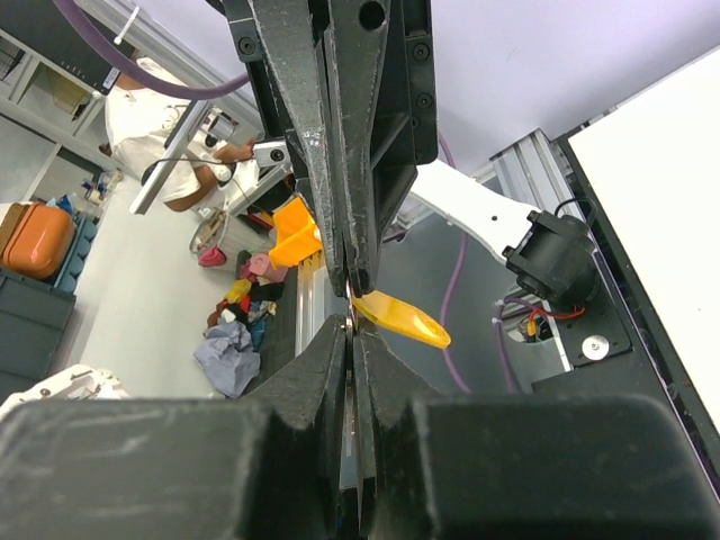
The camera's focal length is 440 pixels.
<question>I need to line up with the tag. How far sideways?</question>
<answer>Roughly 1.7 centimetres to the right for the tag.</answer>
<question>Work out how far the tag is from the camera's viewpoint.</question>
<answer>14.2 centimetres or so.</answer>
